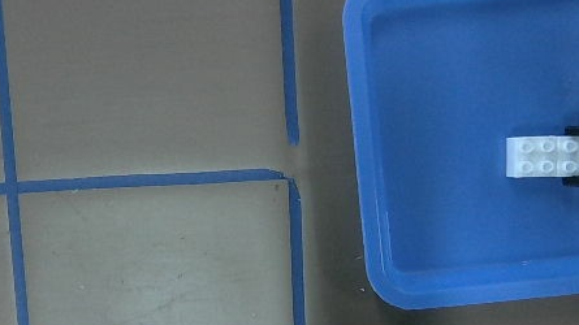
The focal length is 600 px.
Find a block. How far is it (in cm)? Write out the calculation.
Location: (551, 155)
Edges: (551, 135), (551, 177)
Apparent size = 177 - 135 = 42 px
Actual size ~ 3.3 cm
Distance = focal length * actual size / apparent size = 600 * 3.3 / 42 = 47.1 cm
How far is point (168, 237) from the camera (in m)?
0.520
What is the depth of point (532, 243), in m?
0.506
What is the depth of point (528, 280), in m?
0.484
